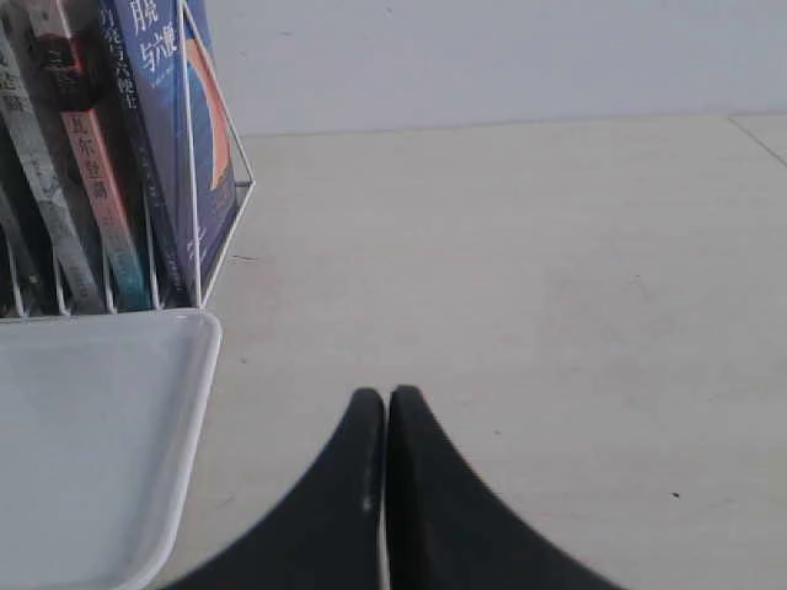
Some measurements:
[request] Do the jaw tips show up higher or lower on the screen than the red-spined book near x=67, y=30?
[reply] lower
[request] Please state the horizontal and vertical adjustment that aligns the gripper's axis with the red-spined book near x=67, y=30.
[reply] 16.5 cm to the left; 7.8 cm up
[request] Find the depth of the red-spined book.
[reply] 31.7 cm
